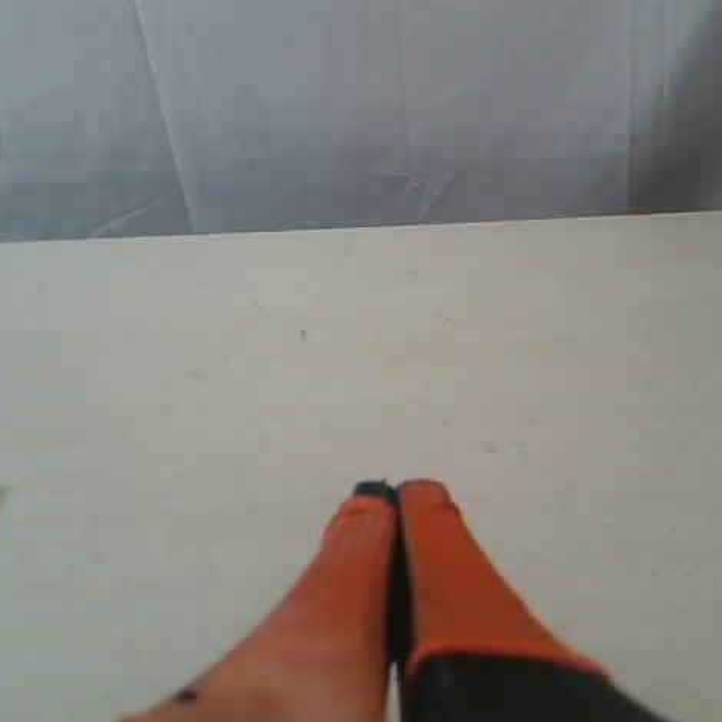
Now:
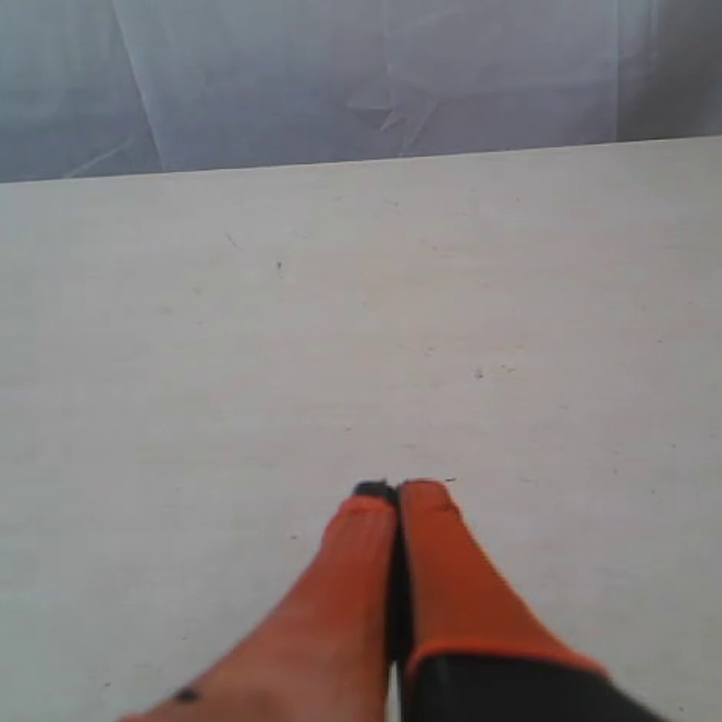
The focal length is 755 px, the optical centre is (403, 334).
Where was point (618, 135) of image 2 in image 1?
[628, 208]
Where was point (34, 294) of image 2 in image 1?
[71, 354]
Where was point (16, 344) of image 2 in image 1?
[53, 405]
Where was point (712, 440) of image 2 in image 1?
[712, 523]
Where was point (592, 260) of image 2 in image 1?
[601, 335]
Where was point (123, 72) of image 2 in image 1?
[158, 137]
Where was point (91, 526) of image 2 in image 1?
[124, 590]
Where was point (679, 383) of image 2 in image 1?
[682, 464]
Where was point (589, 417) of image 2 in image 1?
[595, 496]
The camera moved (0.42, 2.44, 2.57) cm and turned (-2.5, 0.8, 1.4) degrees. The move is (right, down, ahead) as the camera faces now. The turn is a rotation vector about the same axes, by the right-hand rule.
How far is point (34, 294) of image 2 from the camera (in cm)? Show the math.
Match in image 1: (71, 354)
Lens distortion: small
With the camera's turn undone = (71, 354) rotated by (2.5, -0.8, -1.4) degrees = (59, 329)
Shift in y = 329 - 294 = 35 px
Pixels from centre = 329 - 334 = -5 px
Depth = (focal length * move down - pixels from centre * move ahead) / shift = (755 * 2.44 - (-5) * 2.57) / 35 = (1842.2 - (-12.85)) / 35 = 1855.05 / 35 = 53.0 cm
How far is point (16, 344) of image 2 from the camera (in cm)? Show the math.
Match in image 1: (53, 405)
Lens distortion: small
With the camera's turn undone = (53, 405) rotated by (2.5, -0.8, -1.4) degrees = (43, 381)
Shift in y = 381 - 344 = 37 px
Pixels from centre = 381 - 334 = 47 px
Depth = (focal length * move down - pixels from centre * move ahead) / shift = (755 * 2.44 - 47 * 2.57) / 37 = (1842.2 - 120.79) / 37 = 1721.41 / 37 = 46.5 cm
